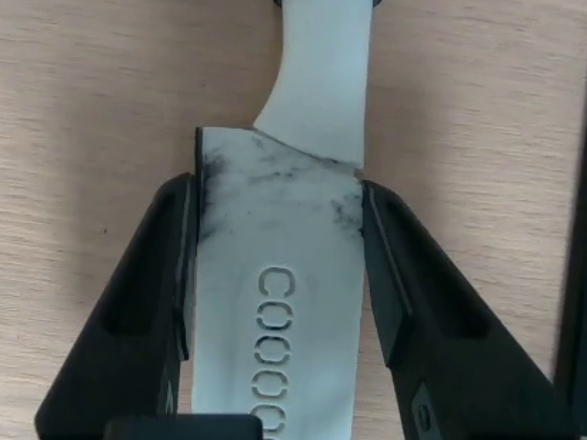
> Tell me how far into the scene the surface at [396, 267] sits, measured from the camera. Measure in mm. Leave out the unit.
104
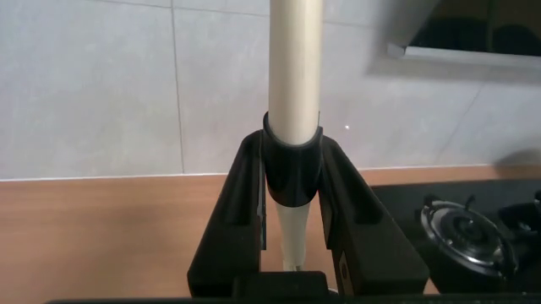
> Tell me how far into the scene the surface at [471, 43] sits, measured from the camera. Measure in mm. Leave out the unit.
567
